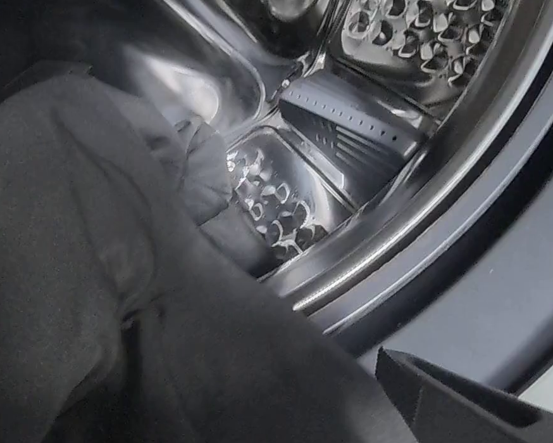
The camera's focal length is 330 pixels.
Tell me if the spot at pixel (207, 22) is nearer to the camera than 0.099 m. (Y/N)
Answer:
N.
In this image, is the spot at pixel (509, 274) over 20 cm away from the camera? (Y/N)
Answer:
N.
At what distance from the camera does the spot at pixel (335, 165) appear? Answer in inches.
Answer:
10.9 in.
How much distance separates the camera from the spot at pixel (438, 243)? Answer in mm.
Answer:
128 mm.
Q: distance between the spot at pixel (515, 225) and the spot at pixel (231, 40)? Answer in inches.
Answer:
10.1 in.
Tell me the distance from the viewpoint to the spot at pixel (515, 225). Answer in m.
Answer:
0.114 m.
